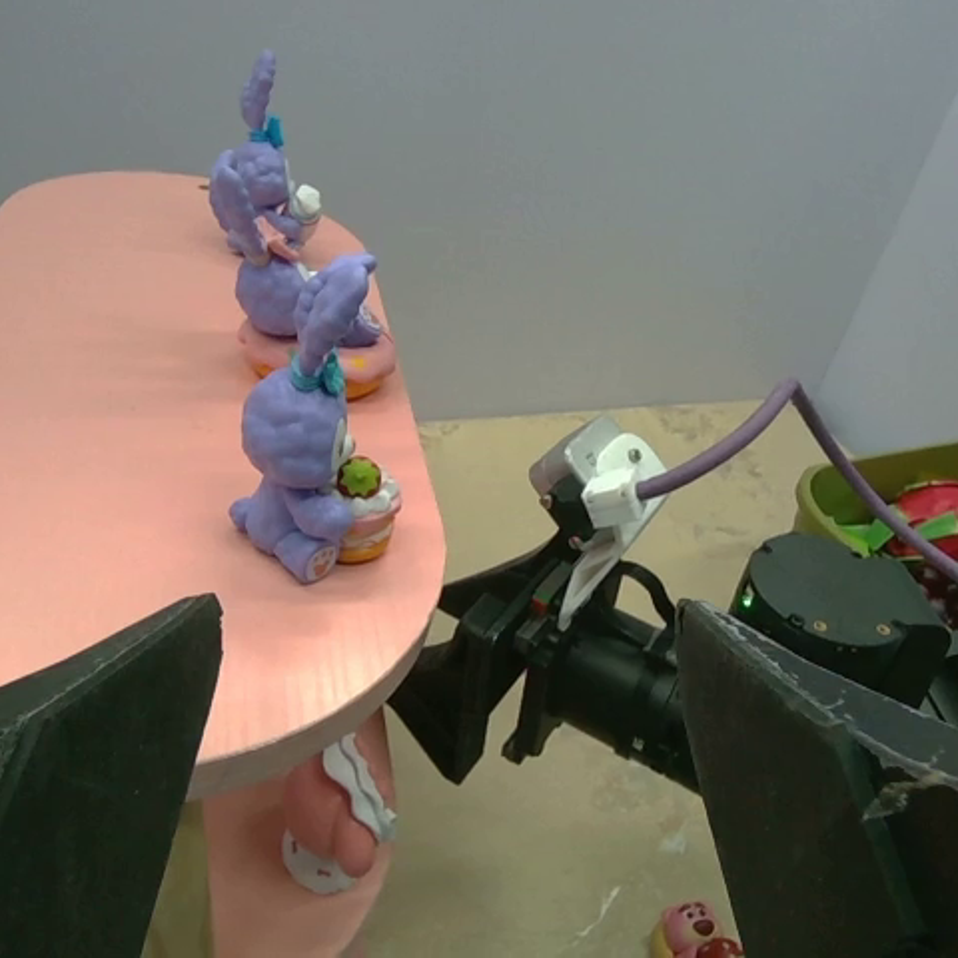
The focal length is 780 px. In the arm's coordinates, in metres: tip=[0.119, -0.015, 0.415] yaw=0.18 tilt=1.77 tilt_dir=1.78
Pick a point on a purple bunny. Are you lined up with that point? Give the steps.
Purple bunny: at (296, 519)
Spot straight below the gripper: (415, 780)
Offset right in the picture: about -0.039 m
Offset up in the picture: about 0.063 m
Picture right, in the arm's axes = (cos(yaw), sin(yaw)) = (cos(0.18), sin(0.18)) = (0.984, 0.179)
Picture up, in the arm's axes = (-sin(yaw), cos(yaw)) = (-0.179, 0.984)
Move = offset right * picture right + offset up * picture up = -0.039 * (0.984, 0.179) + 0.063 * (-0.179, 0.984) = (-0.050, 0.055) m
New position = tip + move = (0.119, -0.015) + (-0.050, 0.055) = (0.069, 0.040) m
Distance to move = sqrt((-0.050)^2 + 0.055^2) = 0.074 m
Lined up (within 0.02 m)? 0.074 >= 0.02, so no
